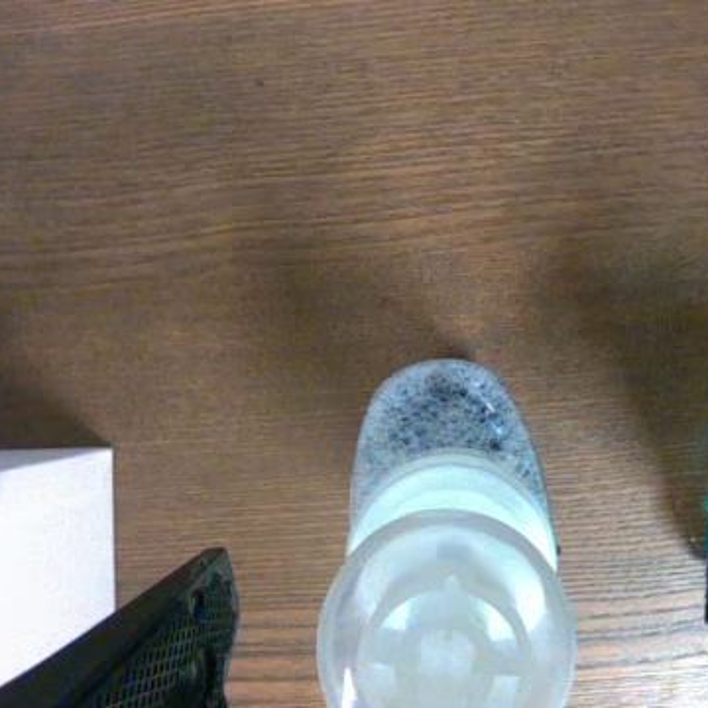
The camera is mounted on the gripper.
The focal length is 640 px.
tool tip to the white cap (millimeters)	13
